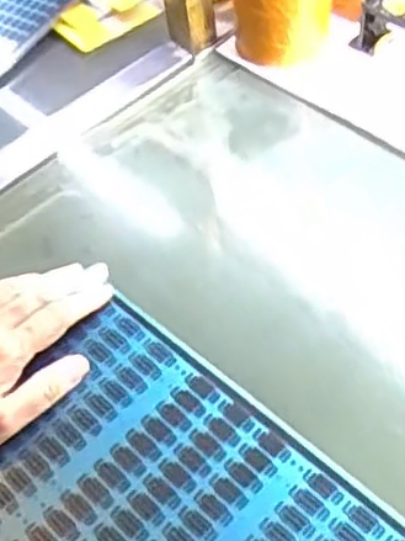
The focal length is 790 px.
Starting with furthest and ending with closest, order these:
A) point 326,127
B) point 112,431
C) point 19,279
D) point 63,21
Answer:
point 63,21, point 326,127, point 19,279, point 112,431

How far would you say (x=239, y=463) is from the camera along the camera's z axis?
451mm

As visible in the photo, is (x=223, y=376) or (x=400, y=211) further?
(x=400, y=211)

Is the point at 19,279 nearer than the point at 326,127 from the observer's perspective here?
Yes

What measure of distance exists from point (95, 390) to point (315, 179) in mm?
223

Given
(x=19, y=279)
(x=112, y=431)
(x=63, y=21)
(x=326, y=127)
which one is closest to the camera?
(x=112, y=431)

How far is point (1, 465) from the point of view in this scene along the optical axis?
0.47m

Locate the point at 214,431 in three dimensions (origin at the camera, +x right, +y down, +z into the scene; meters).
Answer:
(0.008, 0.094, 0.465)

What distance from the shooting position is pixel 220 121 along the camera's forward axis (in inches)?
24.83

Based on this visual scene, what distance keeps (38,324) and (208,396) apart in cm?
11.3

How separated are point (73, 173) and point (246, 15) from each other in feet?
0.61

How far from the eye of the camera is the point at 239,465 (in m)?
0.45

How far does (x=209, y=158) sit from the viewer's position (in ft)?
1.98

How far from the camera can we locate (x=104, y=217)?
23.18 inches

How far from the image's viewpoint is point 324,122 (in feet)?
2.04

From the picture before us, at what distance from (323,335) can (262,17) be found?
276 mm

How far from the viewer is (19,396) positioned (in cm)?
46.8

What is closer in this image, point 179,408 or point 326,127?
point 179,408

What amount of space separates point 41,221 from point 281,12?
0.815ft

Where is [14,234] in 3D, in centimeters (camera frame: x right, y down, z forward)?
(-13.5, -2.6, 58.5)

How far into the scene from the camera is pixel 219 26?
2.294 feet

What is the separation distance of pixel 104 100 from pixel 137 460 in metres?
0.33

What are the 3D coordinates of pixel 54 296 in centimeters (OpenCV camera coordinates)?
(-9.2, 1.6, 51.0)
